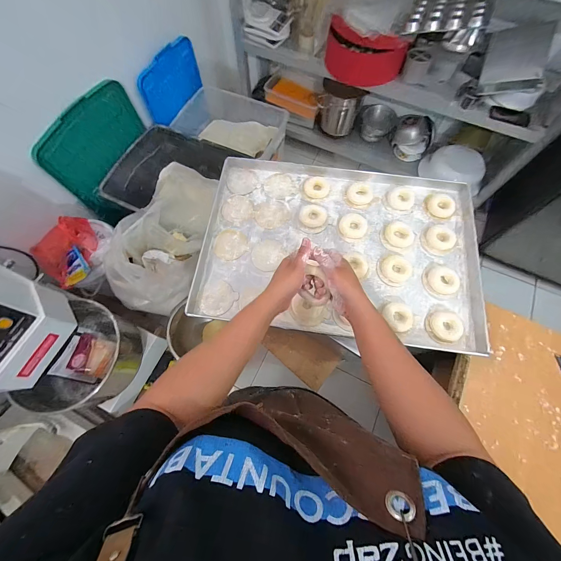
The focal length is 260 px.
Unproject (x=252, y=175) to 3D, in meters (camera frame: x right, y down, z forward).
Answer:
(-0.069, -0.263, 0.650)

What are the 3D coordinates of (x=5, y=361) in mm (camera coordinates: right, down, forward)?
(-677, 198, 636)

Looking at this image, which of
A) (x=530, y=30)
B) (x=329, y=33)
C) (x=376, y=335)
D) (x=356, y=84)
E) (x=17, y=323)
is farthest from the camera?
(x=356, y=84)

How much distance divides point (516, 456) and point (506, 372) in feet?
0.543

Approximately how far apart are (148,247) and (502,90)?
155.7 centimetres

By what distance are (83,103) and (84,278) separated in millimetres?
667

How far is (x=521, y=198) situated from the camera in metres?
1.204

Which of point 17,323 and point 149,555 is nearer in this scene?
point 149,555

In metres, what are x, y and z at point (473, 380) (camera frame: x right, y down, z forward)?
(0.442, 0.228, 0.593)

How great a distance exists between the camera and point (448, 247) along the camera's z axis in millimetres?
573

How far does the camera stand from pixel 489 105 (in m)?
1.098

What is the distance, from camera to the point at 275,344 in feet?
2.076

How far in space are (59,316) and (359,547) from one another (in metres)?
0.889

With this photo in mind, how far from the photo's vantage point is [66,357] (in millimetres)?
875

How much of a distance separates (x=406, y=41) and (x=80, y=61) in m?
1.319

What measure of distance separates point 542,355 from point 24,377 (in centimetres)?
129.0

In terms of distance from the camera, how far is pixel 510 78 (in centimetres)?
102.3

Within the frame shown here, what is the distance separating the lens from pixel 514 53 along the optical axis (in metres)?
0.978

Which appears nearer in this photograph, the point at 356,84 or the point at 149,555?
the point at 149,555

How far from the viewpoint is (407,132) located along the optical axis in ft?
4.747

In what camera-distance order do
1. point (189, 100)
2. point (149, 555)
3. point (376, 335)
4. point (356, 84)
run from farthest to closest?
point (189, 100) > point (356, 84) > point (376, 335) > point (149, 555)

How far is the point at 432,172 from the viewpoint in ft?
4.747

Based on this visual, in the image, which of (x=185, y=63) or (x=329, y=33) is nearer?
(x=329, y=33)
